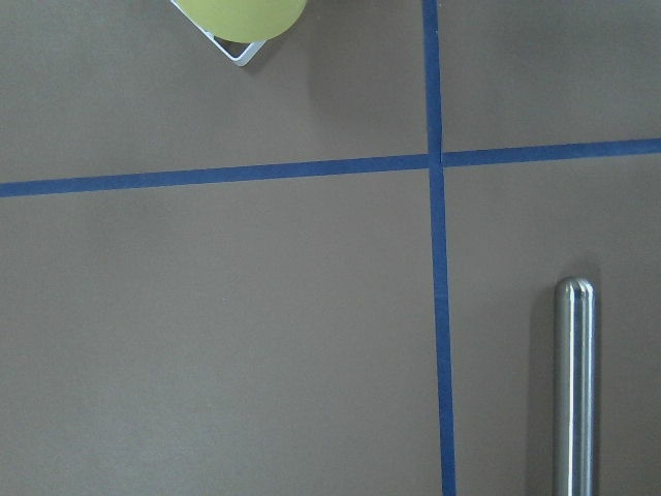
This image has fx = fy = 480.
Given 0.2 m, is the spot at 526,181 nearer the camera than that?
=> No
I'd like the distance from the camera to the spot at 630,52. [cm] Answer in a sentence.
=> In this image, the depth of the spot at 630,52 is roughly 31.2 cm.
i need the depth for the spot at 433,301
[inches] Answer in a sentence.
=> The estimated depth of the spot at 433,301 from the camera is 13.2 in.
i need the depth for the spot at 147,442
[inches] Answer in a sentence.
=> The estimated depth of the spot at 147,442 from the camera is 14.0 in.
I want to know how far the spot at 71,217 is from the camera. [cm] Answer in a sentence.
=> The spot at 71,217 appears at a camera distance of 34.1 cm.
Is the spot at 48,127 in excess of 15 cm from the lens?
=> Yes
